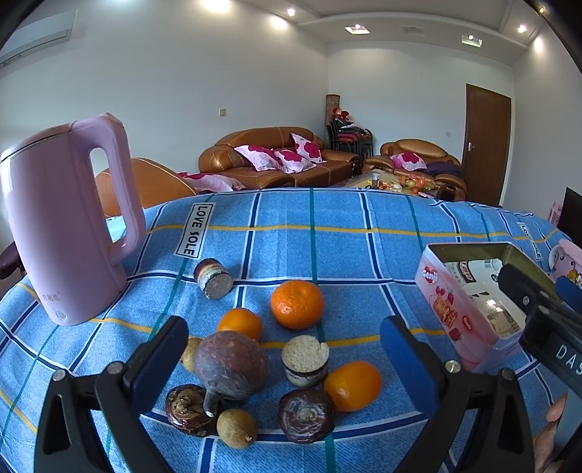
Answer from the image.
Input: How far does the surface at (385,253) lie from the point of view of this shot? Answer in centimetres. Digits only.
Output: 28
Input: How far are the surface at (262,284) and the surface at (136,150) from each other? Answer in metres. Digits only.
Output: 2.13
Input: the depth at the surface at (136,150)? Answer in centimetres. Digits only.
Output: 166
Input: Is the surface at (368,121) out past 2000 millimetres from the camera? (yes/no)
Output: Yes
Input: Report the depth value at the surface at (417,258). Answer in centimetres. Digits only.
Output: 27
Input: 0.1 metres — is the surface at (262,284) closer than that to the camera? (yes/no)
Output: No
